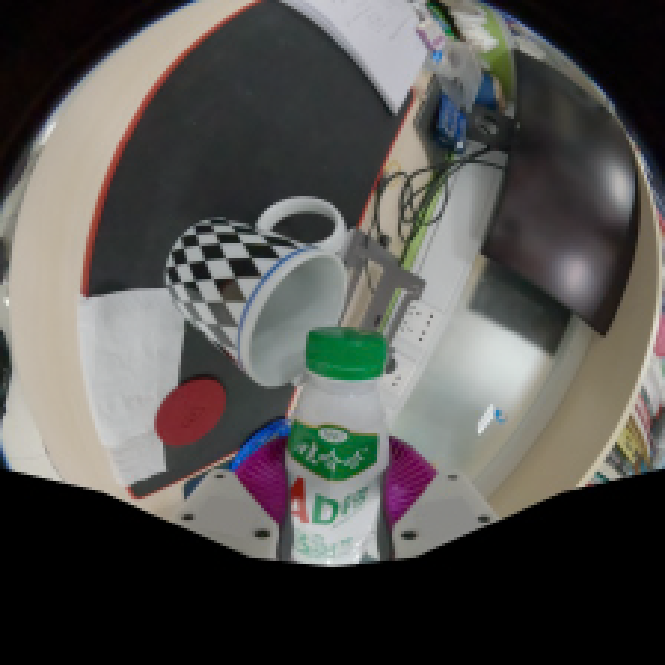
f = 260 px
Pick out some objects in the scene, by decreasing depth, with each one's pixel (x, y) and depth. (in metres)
white power strip: [417, 336], 0.511 m
black cable: [411, 203], 0.415 m
gray metal bracket: [360, 247], 0.328 m
red round coaster: [191, 411], 0.214 m
black white checkered mug: [253, 292], 0.100 m

